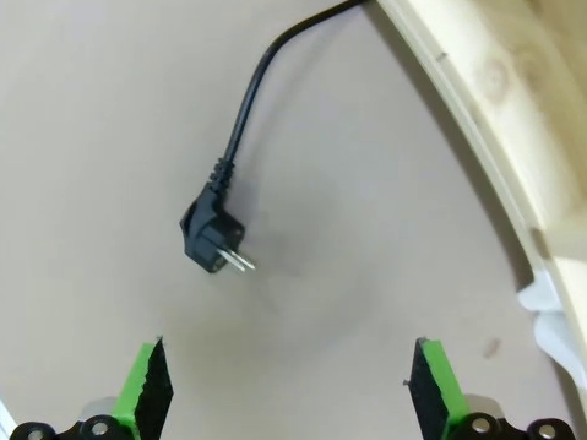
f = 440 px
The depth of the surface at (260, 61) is 29.0 cm.
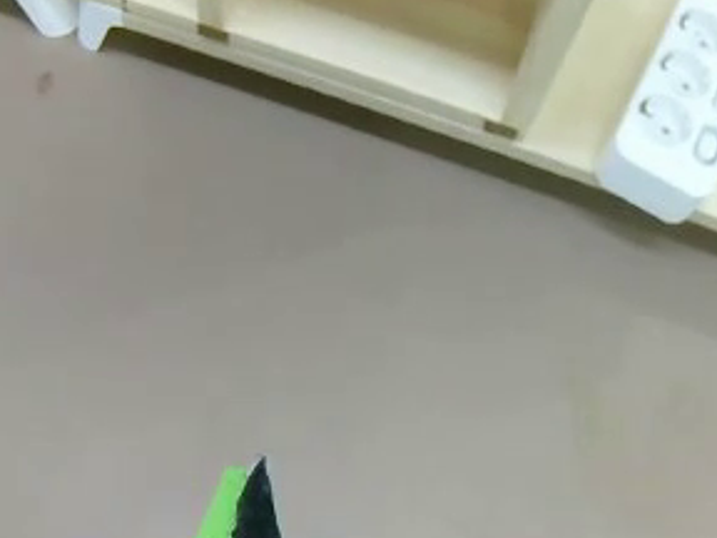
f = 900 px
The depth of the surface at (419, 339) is 55.5 cm.
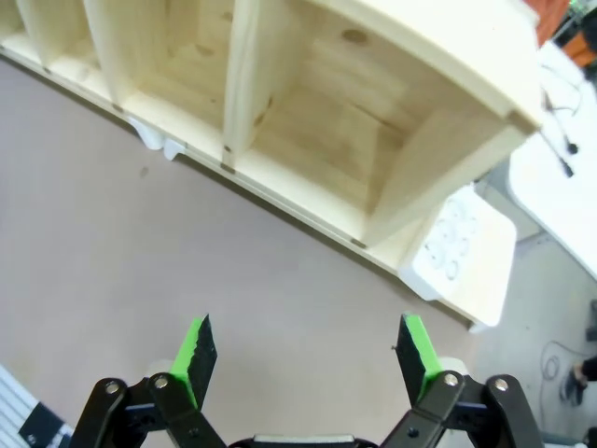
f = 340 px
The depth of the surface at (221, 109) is 42.6 cm.
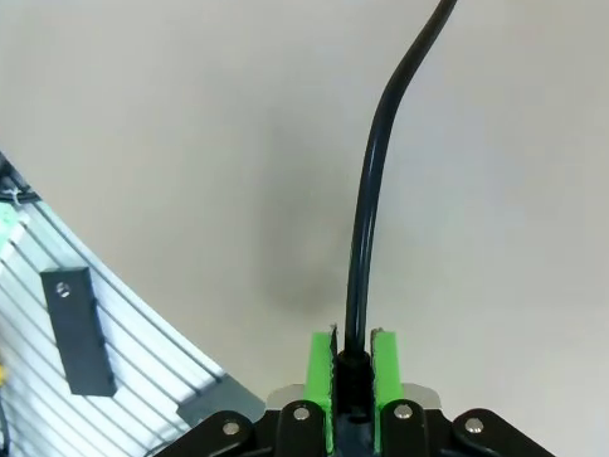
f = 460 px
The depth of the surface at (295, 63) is 25.9 cm.
